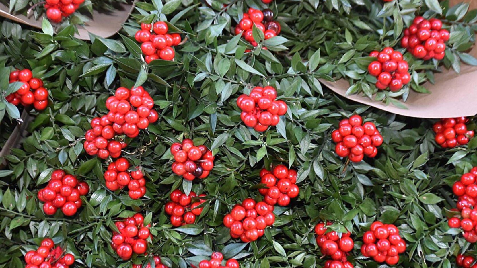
Question: Does the red berry cluster located at (356, 139) surpass 8.2 centimeters in width? Answer yes or no.
Answer: no

